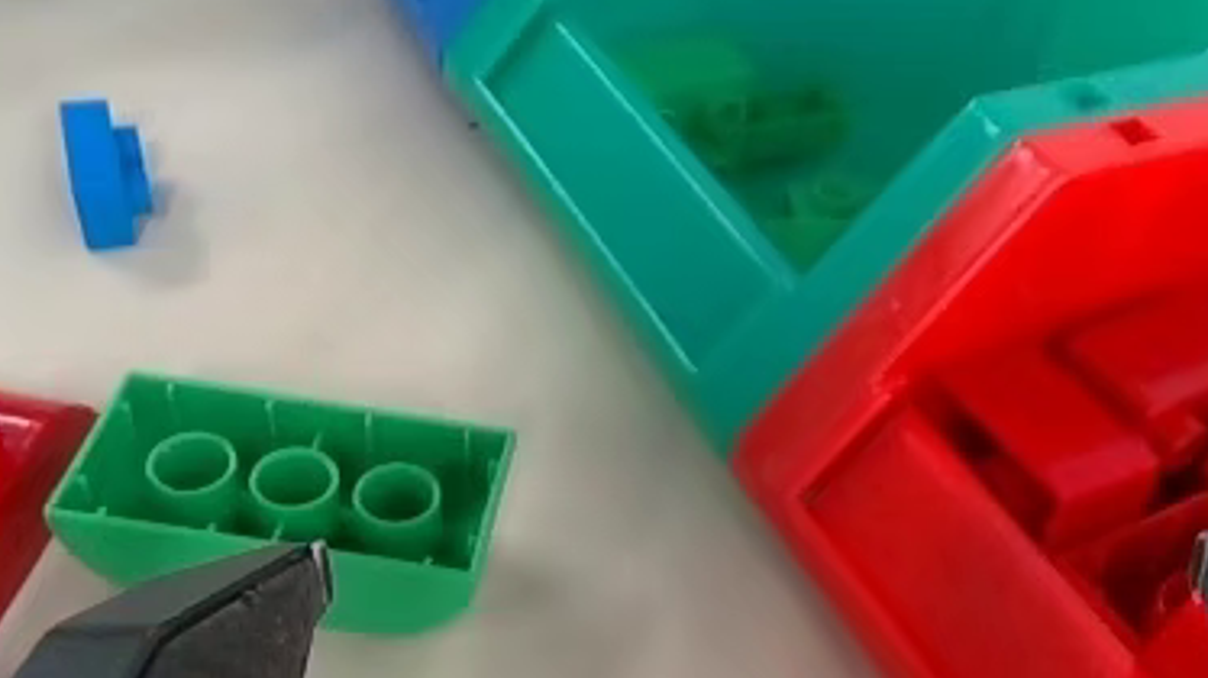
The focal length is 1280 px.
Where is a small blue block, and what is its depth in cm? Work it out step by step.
Location: (104, 156)
Opposite edges: (92, 102), (124, 247)
Span in pixels = √((124 − 92)² + (247 − 102)²) = 148 px
Real span ≈ 2.9 cm
Distance = focal length × real span ÷ span in pixels = 1280 × 2.9 ÷ 148 = 25.1 cm
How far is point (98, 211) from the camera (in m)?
0.249
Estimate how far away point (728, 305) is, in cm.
21.2
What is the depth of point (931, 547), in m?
0.183
